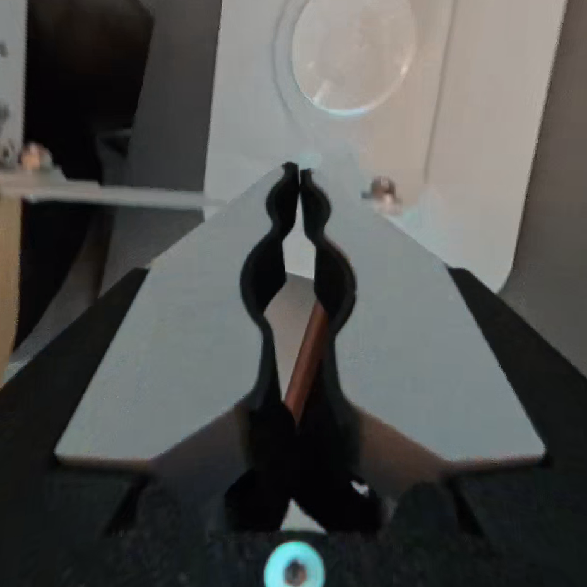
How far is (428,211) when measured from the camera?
21.9 cm

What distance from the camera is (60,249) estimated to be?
36.7 cm

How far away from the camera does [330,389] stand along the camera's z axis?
74 millimetres

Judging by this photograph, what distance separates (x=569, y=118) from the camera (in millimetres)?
186

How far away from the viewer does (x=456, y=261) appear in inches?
8.57

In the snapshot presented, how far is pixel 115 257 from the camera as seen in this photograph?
342mm

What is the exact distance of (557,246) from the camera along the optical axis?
0.651ft

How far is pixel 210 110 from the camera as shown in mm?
276

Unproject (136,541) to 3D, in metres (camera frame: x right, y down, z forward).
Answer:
(-0.016, 0.025, 0.057)

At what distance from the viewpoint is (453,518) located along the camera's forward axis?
6.1 cm
